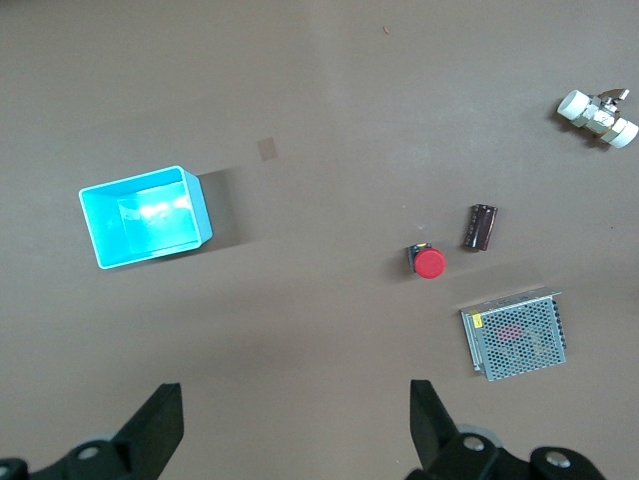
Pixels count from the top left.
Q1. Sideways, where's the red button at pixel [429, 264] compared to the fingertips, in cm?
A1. 14.4cm right

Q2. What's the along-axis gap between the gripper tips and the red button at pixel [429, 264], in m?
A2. about 0.324m

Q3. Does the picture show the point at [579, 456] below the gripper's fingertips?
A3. yes

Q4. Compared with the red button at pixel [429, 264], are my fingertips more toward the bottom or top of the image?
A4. bottom

